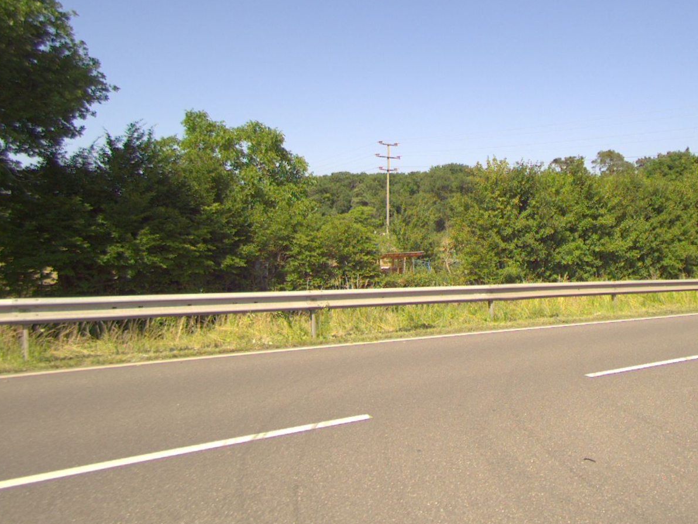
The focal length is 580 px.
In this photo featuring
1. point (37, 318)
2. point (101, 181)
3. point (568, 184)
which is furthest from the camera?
point (568, 184)

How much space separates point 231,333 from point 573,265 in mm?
20233

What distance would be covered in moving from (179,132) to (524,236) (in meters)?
15.4

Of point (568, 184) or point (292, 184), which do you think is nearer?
point (292, 184)

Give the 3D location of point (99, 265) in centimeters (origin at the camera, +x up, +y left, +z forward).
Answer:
(-8, 723, 1773)

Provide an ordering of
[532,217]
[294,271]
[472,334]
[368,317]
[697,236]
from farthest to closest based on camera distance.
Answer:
[697,236] → [532,217] → [294,271] → [368,317] → [472,334]

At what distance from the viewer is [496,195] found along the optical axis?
24540 millimetres

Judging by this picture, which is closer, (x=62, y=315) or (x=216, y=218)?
(x=62, y=315)

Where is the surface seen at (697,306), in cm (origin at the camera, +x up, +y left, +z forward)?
(-110, -884, 1382)

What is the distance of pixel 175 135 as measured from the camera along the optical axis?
82.8ft

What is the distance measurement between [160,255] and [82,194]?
8.57ft

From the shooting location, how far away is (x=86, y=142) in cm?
1778

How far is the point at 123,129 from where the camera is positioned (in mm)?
18127

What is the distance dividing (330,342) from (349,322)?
351 centimetres

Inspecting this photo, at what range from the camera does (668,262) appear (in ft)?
93.4

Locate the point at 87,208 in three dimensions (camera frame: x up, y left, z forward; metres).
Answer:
(1.48, 7.33, 17.12)

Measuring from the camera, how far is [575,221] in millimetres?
26255

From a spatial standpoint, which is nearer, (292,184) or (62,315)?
(62,315)

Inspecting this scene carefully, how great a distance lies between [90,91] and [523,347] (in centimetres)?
1163

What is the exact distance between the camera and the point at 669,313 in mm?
12398

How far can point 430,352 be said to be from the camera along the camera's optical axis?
7784 millimetres

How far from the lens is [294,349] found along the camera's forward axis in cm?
823

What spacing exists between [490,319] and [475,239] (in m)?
12.5
